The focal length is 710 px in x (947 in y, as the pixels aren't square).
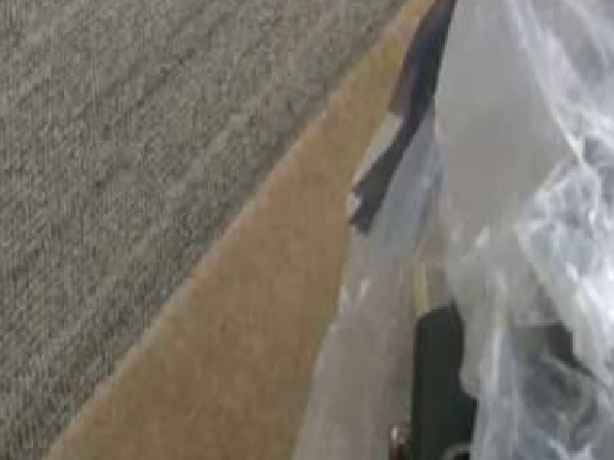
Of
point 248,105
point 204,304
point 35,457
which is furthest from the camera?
point 248,105

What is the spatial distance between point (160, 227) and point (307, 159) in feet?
0.42

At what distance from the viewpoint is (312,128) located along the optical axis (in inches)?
24.53

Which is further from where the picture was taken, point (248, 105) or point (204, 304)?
point (248, 105)

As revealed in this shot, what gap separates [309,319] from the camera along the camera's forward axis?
55.0 cm

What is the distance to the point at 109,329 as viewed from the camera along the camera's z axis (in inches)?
20.10

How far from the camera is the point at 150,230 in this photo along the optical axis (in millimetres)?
546

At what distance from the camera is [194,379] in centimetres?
50.8

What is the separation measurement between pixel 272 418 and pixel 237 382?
3.1cm

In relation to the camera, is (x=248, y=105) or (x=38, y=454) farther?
(x=248, y=105)

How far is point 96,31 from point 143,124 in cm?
6.9

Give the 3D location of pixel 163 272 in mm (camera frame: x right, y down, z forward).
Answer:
(-99, 24, 538)

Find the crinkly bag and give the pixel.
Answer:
(581,208)

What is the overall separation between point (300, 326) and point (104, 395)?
141mm

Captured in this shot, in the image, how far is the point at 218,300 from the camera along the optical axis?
536 millimetres

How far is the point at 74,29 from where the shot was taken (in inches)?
23.33

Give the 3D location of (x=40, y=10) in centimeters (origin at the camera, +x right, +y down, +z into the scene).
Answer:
(-19.5, -12.1, 58.9)

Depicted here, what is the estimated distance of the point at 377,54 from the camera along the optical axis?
67.8 centimetres
